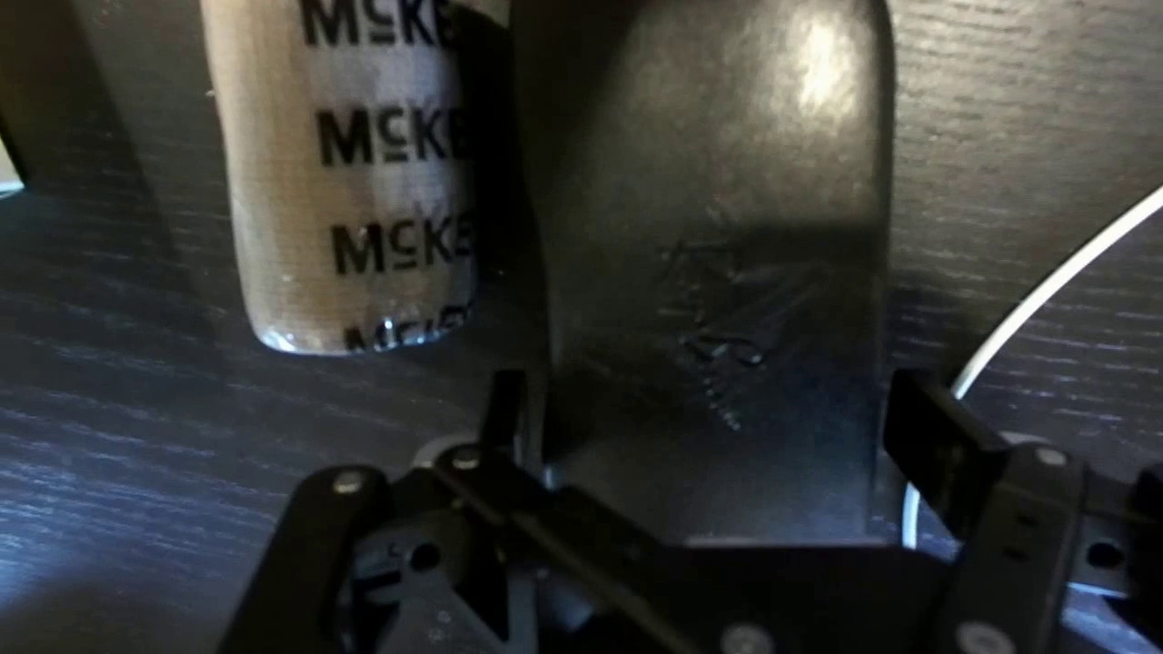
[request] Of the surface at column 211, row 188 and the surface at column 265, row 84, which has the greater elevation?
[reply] The surface at column 265, row 84.
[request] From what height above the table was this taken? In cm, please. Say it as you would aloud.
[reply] Seventeen centimetres.
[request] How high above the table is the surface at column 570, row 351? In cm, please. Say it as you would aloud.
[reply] Three centimetres.
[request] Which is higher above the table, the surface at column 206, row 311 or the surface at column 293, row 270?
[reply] The surface at column 293, row 270.
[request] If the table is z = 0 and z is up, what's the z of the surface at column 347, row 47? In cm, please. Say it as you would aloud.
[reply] Five centimetres.
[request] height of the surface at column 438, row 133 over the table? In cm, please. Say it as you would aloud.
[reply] Three centimetres.
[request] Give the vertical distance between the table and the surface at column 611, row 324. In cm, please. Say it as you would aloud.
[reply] Three centimetres.
